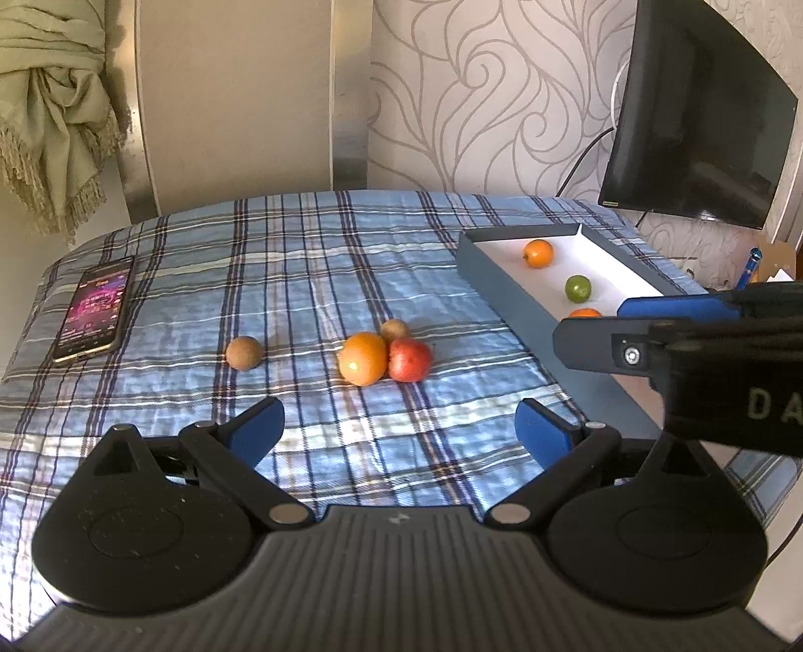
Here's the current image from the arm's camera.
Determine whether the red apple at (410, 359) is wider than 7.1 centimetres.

no

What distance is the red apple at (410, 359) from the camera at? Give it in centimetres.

Depth: 23.8 centimetres.

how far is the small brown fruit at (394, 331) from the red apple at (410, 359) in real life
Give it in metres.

The distance is about 0.034 metres.

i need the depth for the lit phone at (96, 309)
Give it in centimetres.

27.7 centimetres.

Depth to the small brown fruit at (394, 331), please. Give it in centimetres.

I'd say 26.6 centimetres.

